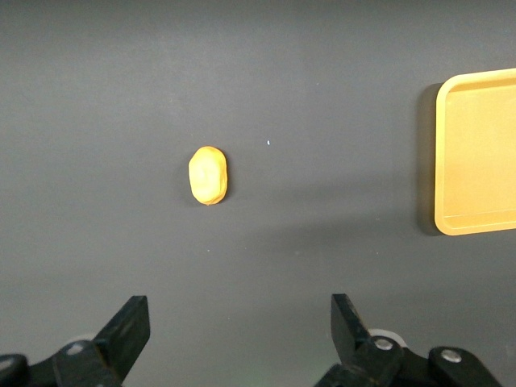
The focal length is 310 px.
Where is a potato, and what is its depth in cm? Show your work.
Location: (209, 175)
Endpoints: (206, 146), (210, 204)
Size in pixels = √((210 − 206)² + (204 − 146)²) = 58 px
Real size ≈ 9.1 cm
Depth = focal length × real size ÷ size in pixels = 310 × 9.1 ÷ 58 = 48.6 cm
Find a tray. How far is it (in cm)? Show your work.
Location: (476, 153)
Endpoints: (475, 73), (475, 232)
Size in pixels = 232 − 73 = 159 px
Real size ≈ 26.3 cm
Depth = focal length × real size ÷ size in pixels = 310 × 26.3 ÷ 159 = 51.3 cm
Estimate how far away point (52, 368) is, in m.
0.10
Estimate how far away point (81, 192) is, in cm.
53.3
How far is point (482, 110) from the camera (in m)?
0.51
